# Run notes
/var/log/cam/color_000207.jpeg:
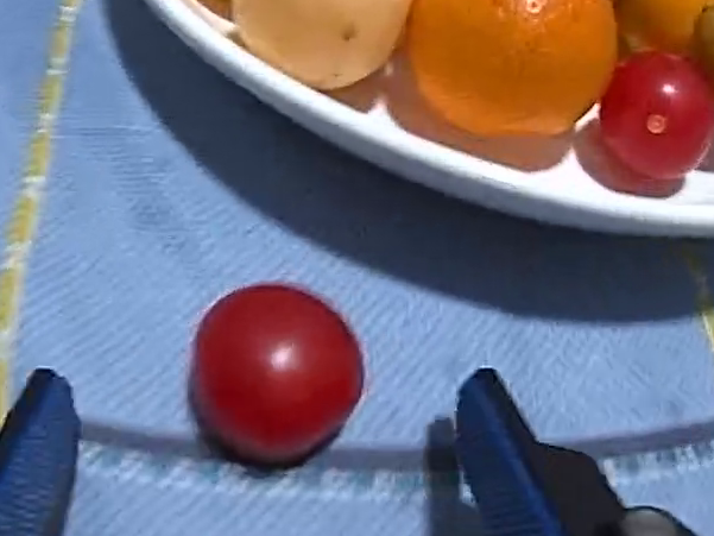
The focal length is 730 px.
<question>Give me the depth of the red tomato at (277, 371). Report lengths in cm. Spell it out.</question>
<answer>twelve centimetres</answer>
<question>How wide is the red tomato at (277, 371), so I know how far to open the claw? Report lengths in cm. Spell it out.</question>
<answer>three centimetres</answer>
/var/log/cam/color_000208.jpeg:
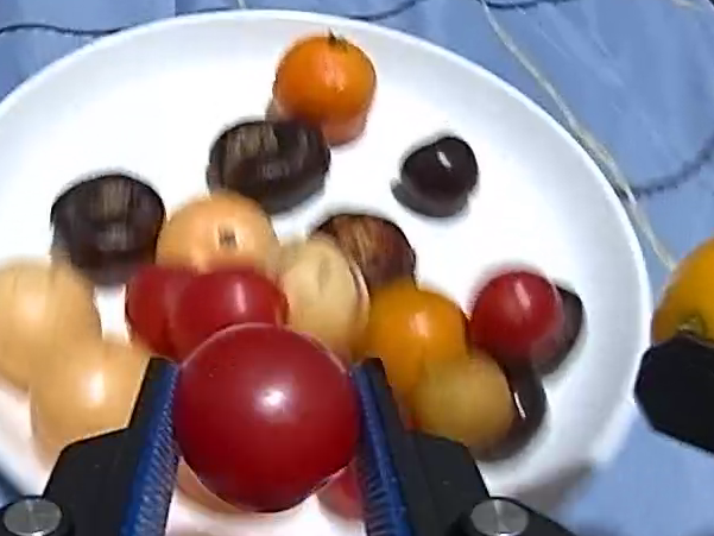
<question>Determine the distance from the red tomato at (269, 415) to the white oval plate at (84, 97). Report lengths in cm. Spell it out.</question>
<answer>twenty-two centimetres</answer>
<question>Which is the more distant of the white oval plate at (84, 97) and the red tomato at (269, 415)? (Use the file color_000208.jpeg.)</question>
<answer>the white oval plate</answer>
